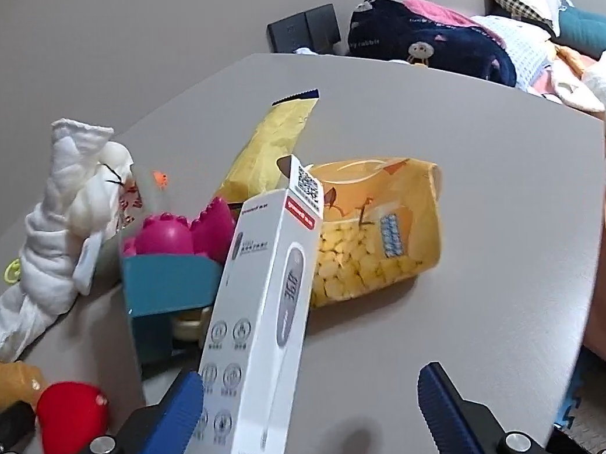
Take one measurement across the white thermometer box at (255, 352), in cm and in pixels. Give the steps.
True size ≈ 3.6 cm
Opposite edges: (205, 344), (299, 359)
Apparent size = √((299 - 205)² + (359 - 344)²) = 95 px
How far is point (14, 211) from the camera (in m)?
0.309
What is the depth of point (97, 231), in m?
0.178
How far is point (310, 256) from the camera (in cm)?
14.9
